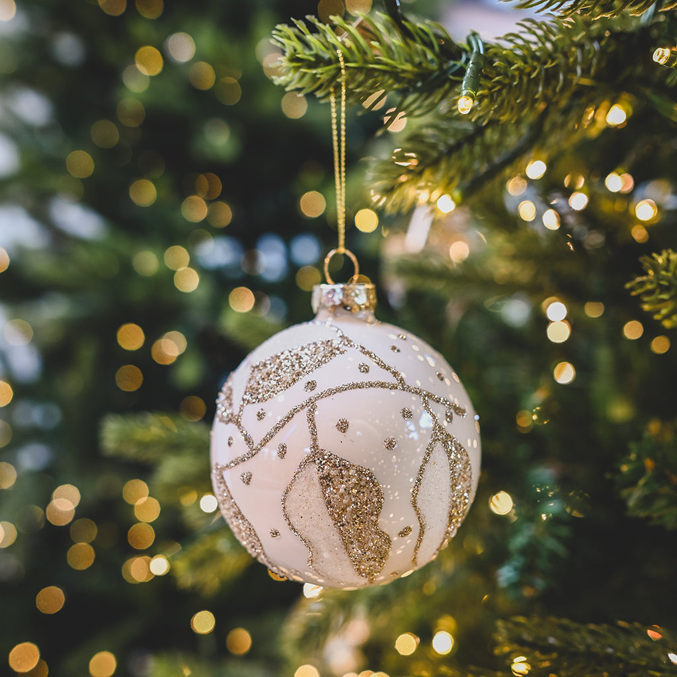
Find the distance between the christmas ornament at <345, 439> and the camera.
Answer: Approximately 18.3 cm.
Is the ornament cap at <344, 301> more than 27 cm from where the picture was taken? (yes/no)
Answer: no
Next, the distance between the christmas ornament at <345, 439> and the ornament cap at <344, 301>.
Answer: 5.0 cm
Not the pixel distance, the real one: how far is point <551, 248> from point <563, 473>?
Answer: Estimated: 8.9 cm.
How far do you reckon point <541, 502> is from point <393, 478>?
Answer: They're about 7.9 cm apart.
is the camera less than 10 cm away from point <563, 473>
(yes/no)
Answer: no
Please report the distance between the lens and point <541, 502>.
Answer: That's 23.8 cm.
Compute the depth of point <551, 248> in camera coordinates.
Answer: Close to 27.9 cm.
